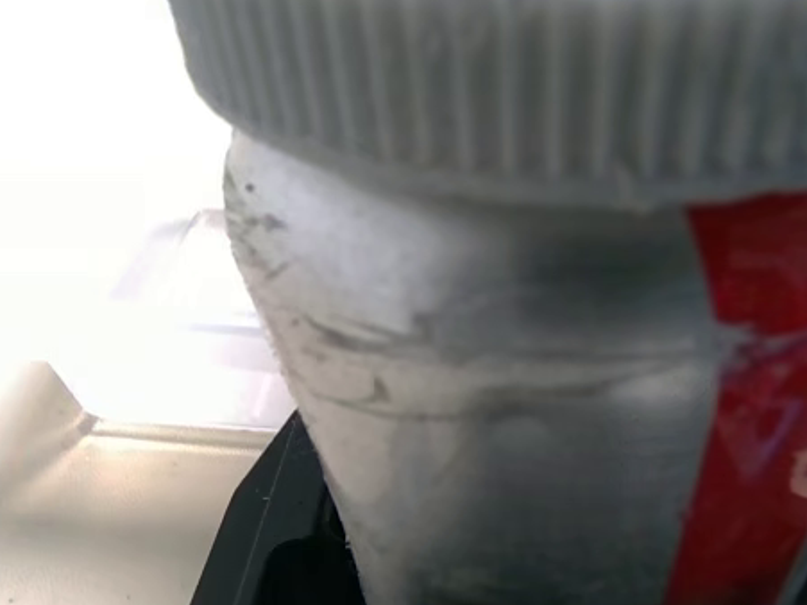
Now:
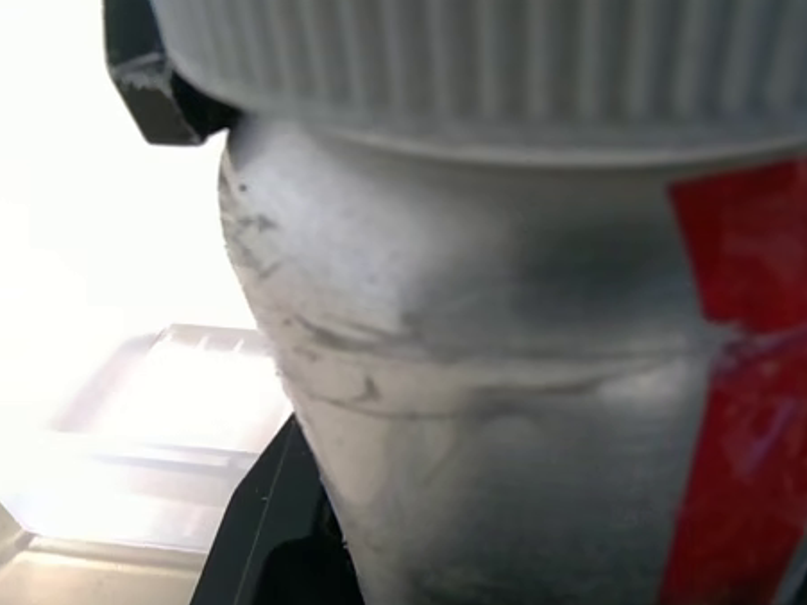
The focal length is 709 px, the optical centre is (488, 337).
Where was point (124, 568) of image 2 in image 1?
[192, 450]
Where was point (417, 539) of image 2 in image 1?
on the gripper
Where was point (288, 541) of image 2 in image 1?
on the gripper
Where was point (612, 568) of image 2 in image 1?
on the gripper
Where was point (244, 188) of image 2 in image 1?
on the gripper
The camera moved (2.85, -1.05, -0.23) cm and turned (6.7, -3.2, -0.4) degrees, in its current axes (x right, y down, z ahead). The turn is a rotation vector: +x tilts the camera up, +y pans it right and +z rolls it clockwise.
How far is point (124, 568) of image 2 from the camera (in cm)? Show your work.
Same point in image 1: (192, 450)
Lens distortion: small
Without the rotation = (192, 450) rotated by (-6.7, 3.2, 0.4) degrees = (230, 532)
Parallax in x = 230 − 124 = 106 px
Pixels from centre = 230 − 488 = -258 px
Depth = (focal length × move right − pixels from centre × move ahead) ÷ parallax = (709 × 2.85 − (-258) × (-0.23)) ÷ 106 = (2020.65 − 59.34) ÷ 106 = 1961.31 ÷ 106 = 18.5 cm
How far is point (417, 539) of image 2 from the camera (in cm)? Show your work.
Same point in image 1: it moves with the camera, so can't triangulate
Depth ≈ 6.4 cm
